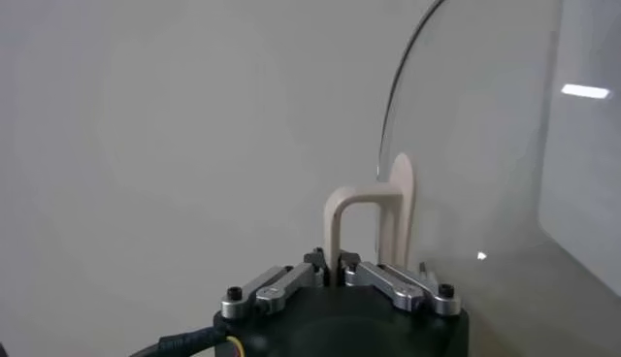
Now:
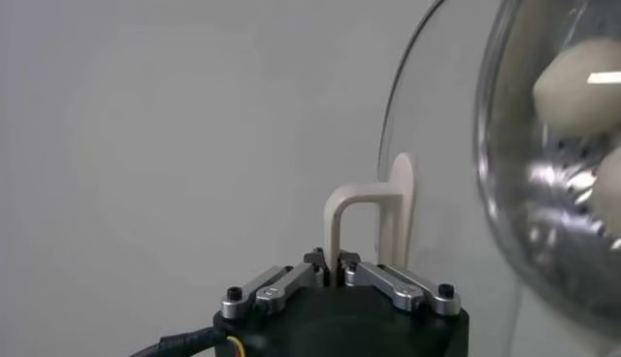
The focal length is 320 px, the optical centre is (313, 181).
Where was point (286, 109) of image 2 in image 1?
out of view
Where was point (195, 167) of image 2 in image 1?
[197, 30]
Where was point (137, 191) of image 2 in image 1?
[152, 68]
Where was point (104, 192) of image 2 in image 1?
[124, 75]
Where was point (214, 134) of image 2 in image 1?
out of view
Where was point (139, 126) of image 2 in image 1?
[140, 0]
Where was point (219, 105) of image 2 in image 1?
out of view
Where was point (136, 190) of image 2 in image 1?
[151, 67]
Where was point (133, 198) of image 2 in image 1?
[150, 75]
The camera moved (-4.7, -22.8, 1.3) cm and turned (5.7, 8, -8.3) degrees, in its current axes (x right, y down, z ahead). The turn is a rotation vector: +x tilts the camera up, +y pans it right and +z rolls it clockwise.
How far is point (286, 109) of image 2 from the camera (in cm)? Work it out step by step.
Match in image 1: out of view, so can't triangulate
Estimated depth ≈ 53.1 cm
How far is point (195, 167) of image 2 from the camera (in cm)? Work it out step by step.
Match in image 1: (197, 30)
Lens distortion: small
With the camera's turn undone = (197, 30) rotated by (-5.7, -8, 8.3) degrees = (172, 42)
Shift in y = 42 − 167 = -125 px
Pixels from centre = 42 − 181 = -139 px
Depth = (focal length × move down − pixels from centre × move ahead) ÷ shift = (320 × (-22.8) − (-139) × 1.3) ÷ (-125) = (-7296 − (-180.7)) ÷ (-125) = -7115.3 ÷ (-125) = 56.9 cm
